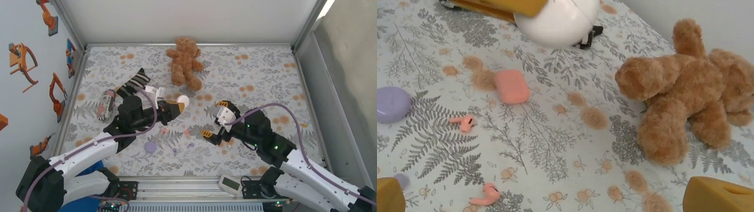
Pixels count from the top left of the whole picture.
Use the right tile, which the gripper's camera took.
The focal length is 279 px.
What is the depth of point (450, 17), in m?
0.508
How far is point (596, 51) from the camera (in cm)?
54.8
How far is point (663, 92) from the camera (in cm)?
41.8
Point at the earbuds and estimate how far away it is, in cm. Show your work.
Position in the image: (487, 194)
Opposite edges: (478, 205), (495, 188)
Apparent size = √((495 - 478)² + (205 - 188)²) = 24 px
Real size ≈ 2.5 cm
Distance = focal length · real size / apparent size = 279 · 2.5 / 24 = 29.1 cm
